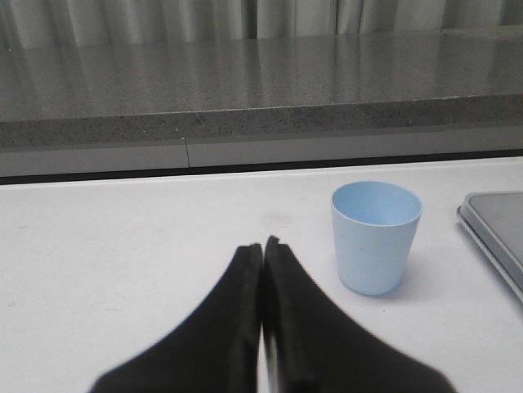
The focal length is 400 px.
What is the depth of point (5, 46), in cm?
109.8
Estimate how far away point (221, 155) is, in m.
0.578
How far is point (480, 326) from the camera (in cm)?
32.4
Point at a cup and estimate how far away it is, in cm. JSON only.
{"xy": [376, 237], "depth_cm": 32.5}
